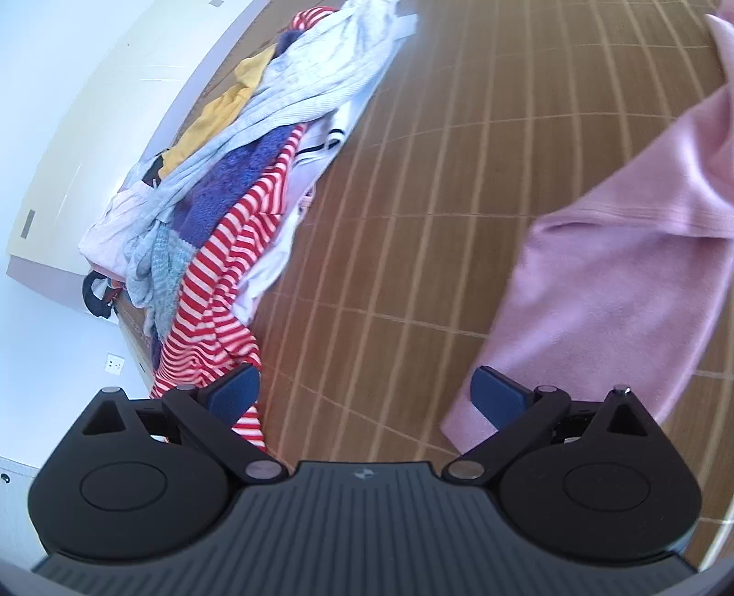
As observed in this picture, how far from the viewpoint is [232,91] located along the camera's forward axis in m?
0.291

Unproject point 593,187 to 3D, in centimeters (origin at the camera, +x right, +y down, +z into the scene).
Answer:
(10.9, -5.5, 13.6)

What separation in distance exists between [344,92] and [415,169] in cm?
11.3

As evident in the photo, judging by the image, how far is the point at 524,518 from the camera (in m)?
0.047

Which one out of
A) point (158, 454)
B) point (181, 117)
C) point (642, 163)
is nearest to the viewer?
point (158, 454)

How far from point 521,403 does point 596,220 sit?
3.82 inches

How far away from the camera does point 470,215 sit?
0.180m

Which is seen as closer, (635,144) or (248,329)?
(635,144)

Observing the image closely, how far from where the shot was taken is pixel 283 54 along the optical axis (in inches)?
9.98

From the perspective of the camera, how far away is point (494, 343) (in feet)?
0.507

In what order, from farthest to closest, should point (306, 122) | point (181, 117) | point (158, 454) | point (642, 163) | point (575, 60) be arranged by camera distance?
point (181, 117), point (306, 122), point (575, 60), point (642, 163), point (158, 454)

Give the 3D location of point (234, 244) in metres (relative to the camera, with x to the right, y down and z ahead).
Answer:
(-0.104, -0.043, 0.250)

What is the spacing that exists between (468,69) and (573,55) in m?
0.082

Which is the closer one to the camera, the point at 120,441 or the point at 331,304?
the point at 120,441

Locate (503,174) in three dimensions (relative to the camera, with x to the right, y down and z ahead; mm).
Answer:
(74, -69, 171)

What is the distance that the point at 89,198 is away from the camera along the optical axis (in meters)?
0.929

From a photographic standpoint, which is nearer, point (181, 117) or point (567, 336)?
point (567, 336)

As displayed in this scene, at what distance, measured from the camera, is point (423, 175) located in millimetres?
209

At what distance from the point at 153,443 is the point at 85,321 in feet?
4.739

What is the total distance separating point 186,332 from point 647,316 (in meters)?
0.279

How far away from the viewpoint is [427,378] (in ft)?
0.570

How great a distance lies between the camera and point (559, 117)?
153mm

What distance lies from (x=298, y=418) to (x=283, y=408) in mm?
20
